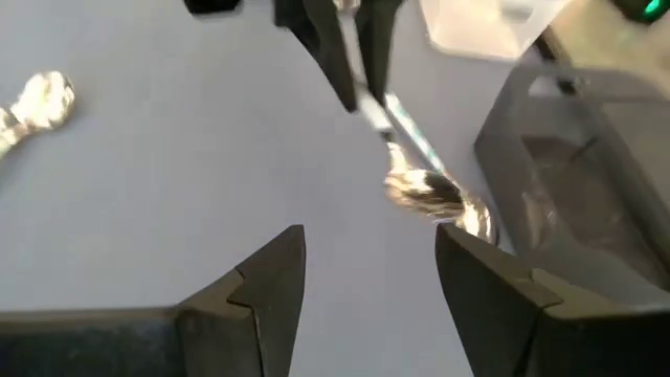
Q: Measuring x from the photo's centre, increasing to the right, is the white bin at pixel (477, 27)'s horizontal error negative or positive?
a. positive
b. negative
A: a
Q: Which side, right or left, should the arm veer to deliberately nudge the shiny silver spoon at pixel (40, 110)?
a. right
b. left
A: b
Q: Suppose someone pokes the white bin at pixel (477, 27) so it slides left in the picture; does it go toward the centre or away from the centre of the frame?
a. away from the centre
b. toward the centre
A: b
